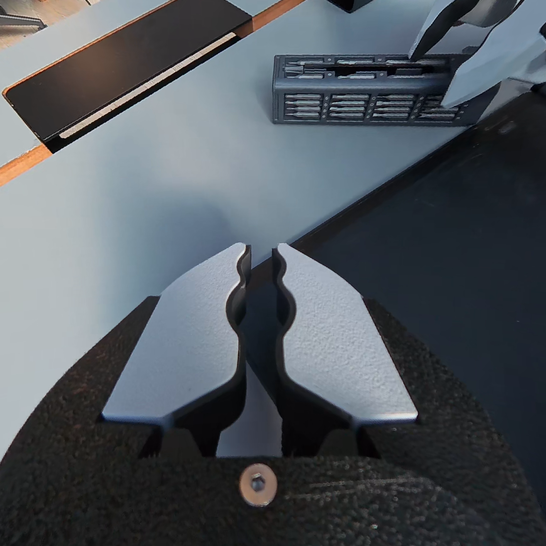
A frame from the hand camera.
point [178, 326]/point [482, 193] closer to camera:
point [178, 326]
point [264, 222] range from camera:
24 cm
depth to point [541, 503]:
16 cm
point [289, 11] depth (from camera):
34 cm
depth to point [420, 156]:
26 cm
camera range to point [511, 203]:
22 cm
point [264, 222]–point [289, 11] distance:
27 cm
